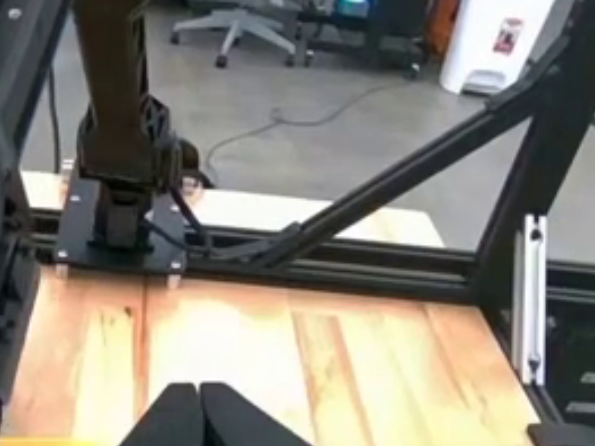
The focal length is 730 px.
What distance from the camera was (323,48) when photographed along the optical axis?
14.550ft

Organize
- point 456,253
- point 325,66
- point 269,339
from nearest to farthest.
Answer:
point 269,339 → point 456,253 → point 325,66

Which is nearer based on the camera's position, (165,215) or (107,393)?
(107,393)

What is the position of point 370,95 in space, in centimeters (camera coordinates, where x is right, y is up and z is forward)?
(33.9, 63.2, 391.4)

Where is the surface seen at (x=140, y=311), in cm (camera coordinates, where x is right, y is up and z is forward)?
(-14.2, -8.0, 65.0)

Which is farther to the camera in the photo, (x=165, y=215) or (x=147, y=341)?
(x=165, y=215)

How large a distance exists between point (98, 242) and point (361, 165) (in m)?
2.54

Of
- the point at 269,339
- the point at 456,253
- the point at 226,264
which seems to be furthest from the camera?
the point at 456,253

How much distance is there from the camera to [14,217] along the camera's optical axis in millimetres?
229

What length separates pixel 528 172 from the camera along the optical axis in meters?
0.71

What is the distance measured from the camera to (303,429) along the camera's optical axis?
22.47 inches

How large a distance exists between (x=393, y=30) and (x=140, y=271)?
151.11 inches

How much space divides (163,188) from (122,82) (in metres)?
0.18

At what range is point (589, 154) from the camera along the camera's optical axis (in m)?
3.69

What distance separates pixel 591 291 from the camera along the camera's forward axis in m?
0.81

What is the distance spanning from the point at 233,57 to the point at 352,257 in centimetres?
346.7

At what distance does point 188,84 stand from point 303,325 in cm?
307.8

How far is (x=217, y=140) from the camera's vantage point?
311.2 cm

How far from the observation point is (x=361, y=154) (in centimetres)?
326.1

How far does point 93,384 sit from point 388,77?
3.81 meters

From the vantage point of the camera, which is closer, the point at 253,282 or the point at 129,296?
the point at 129,296

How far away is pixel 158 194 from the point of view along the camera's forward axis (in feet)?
2.27

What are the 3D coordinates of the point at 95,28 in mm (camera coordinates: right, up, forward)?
(-130, 126, 465)
